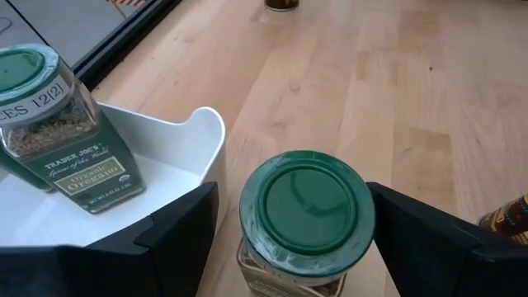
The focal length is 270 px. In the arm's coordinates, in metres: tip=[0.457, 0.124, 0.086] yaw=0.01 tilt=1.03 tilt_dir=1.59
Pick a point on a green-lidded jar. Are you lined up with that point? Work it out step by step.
Green-lidded jar: pixel (306, 221)
Spot straight below the gripper: (290, 197)
Error right in the image ≈ 0.003 m
Error up in the image ≈ -0.019 m
Image right, in the arm's axes = (cos(yaw), sin(yaw)) = (cos(0.01), sin(0.01)) = (1.000, 0.010)
Image up, in the arm's axes = (-sin(yaw), cos(yaw)) = (-0.010, 1.000)
Move = error right × image right + error up × image up = 0.003 × (1.000, 0.010) + (-0.019) × (-0.010, 1.000) = (0.003, -0.019) m
Target = tip + move = (0.457, 0.124) + (0.003, -0.019) = (0.460, 0.105) m
Distance to move = √(0.003² + (-0.019)²) = 0.019 m
Lined up (within 0.02 m)? 0.019 < 0.02, so yes
